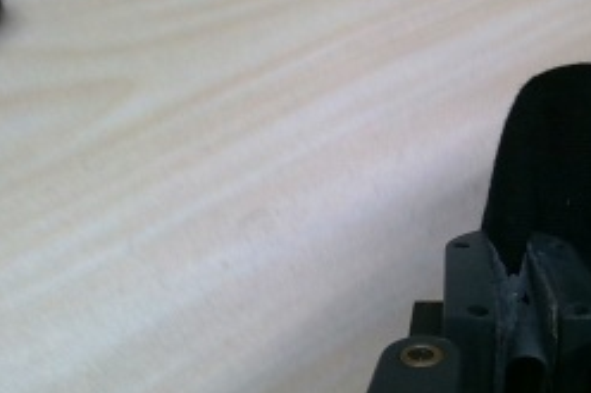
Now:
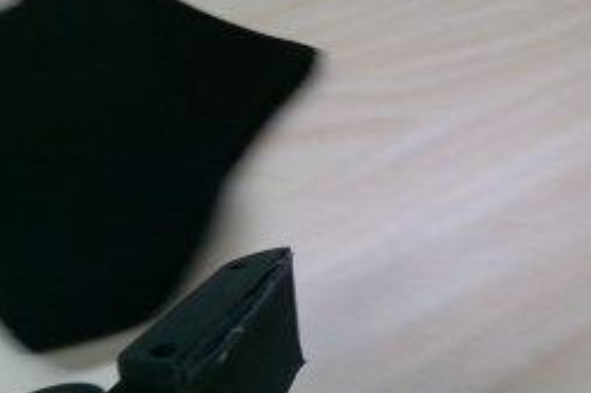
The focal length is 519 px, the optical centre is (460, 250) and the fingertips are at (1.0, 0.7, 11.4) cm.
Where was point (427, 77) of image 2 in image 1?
[166, 22]
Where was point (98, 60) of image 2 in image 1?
out of view
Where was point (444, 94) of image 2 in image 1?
[187, 44]
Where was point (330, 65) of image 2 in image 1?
[23, 9]
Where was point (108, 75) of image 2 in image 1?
out of view
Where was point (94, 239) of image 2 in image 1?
out of view
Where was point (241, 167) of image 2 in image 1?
out of view
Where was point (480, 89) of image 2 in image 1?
[237, 36]
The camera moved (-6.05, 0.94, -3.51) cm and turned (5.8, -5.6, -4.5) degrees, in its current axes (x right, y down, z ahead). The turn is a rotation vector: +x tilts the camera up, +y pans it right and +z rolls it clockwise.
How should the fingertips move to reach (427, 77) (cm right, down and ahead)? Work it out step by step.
Same point in image 1: (166, 22)
Lens distortion: small
Corrected for the turn = (166, 22) rotated by (-5.8, 5.6, 4.5) degrees = (254, 73)
Shift in x = 254 − 427 = -173 px
Pixels from centre = 254 − 460 = -206 px
Depth = (focal length × move right − pixels from centre × move ahead) / shift = (519 × (-6.05) − (-206) × (-3.51)) / (-173) = (-3139.95 − 723.06) / (-173) = -3863.01 / (-173) = 22.3 cm
Right of the camera = (x − centre x) × depth / focal length = (427 − 460) × 22.3 / 519 = -1.4 cm
Down from the camera = (y − centre y) × depth / focal length = (77 − 250) × 22.3 / 519 = -7.4 cm
Offset = (right, down, depth) − fingertips = (-1.4, -7.4, 22.3) − (1.0, 0.7, 11.4) = (-2.4, -8.1, 10.9) cm
Between the fingers? no
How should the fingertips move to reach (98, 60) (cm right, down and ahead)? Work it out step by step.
Same point in image 1: out of view, so can't triangulate
Depth by eye ≈ 20.1 cm
Right of the camera ≈ -14.2 cm
Down from the camera ≈ -7.4 cm
Offset = (right, down, depth) − fingertips = (-14.2, -7.4, 20.1) − (1.0, 0.7, 11.4) = (-15.2, -8.1, 8.7) cm
Between the fingers? no
